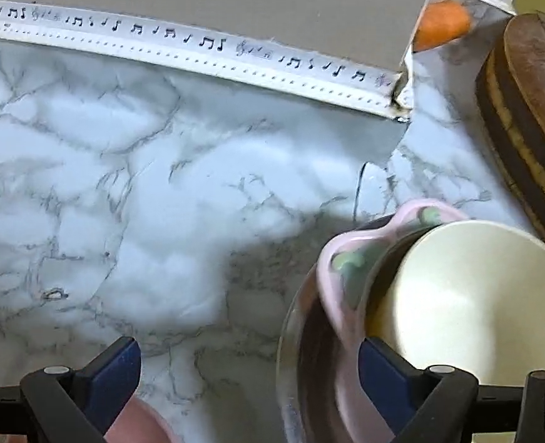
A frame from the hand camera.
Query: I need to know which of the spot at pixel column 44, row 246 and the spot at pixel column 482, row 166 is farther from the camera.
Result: the spot at pixel column 482, row 166
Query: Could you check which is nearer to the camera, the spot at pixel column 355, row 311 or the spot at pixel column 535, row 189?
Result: the spot at pixel column 355, row 311
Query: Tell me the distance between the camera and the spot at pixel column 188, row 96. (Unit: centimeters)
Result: approx. 30.9 cm
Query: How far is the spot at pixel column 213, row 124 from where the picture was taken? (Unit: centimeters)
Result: approx. 32.4 cm
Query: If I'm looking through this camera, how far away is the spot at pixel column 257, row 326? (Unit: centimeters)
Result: approx. 25.1 cm
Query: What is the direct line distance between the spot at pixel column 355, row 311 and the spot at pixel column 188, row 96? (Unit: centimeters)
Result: approx. 19.8 cm
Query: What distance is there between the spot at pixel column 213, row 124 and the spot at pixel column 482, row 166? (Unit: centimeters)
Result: approx. 21.4 cm
